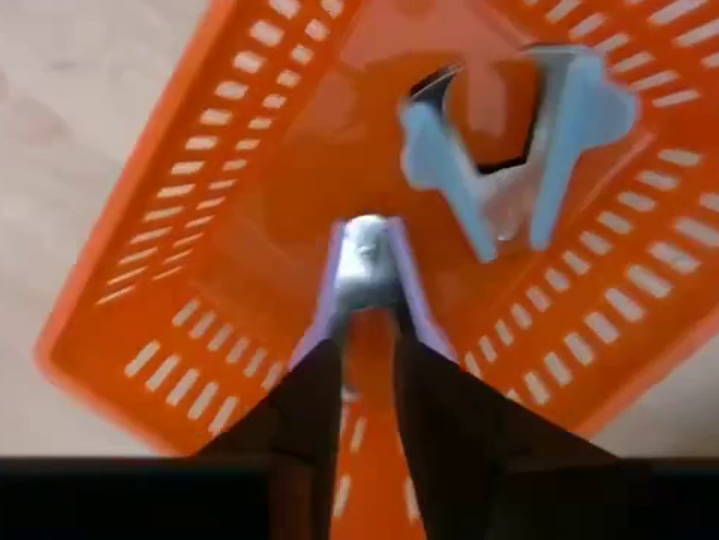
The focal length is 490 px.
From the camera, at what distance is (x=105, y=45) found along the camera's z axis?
15.0cm

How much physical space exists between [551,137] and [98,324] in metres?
0.131

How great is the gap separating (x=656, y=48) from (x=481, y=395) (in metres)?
0.096

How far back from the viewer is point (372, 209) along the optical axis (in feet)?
0.513

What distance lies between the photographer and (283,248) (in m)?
0.163

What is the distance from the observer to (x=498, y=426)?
0.218 ft

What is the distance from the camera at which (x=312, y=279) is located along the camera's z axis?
0.166 m

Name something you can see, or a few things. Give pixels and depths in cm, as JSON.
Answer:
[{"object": "light blue staple remover", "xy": [562, 152], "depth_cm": 13.0}, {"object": "purple staple remover", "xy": [364, 270], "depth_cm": 11.9}]

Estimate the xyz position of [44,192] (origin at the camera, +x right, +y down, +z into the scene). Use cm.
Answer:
(-11.8, -2.9, 16.9)

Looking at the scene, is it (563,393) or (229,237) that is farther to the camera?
(229,237)

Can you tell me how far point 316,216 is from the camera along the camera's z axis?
0.521 ft

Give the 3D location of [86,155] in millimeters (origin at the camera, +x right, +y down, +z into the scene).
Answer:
(-97, -41, 163)

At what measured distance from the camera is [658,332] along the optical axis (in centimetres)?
11.3

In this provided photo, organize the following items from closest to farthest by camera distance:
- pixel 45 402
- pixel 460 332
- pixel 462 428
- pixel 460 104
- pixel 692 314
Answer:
pixel 462 428 → pixel 692 314 → pixel 460 104 → pixel 460 332 → pixel 45 402

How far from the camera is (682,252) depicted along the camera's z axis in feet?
0.388

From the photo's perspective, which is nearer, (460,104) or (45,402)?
(460,104)

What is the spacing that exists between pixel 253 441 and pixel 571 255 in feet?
0.387
